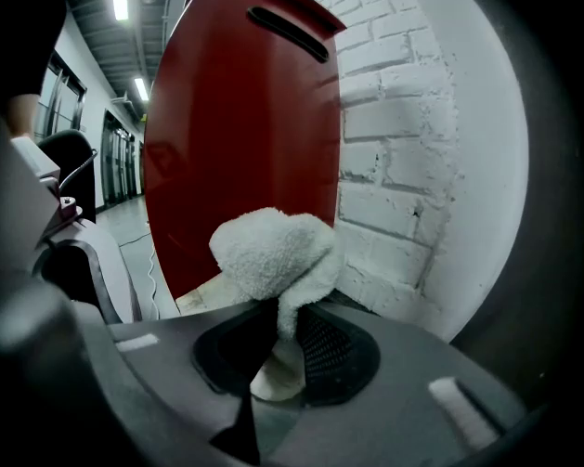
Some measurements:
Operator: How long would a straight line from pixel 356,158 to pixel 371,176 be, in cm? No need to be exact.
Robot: ~4 centimetres.
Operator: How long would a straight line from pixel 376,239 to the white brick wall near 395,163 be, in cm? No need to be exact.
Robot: ~11 centimetres.
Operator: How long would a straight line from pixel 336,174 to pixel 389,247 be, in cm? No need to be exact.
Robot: ~15 centimetres.
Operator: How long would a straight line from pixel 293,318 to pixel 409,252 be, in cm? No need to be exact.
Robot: ~17 centimetres.
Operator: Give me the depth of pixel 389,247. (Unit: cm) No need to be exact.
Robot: ~18 centimetres.
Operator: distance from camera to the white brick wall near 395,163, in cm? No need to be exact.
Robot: ~15 centimetres.
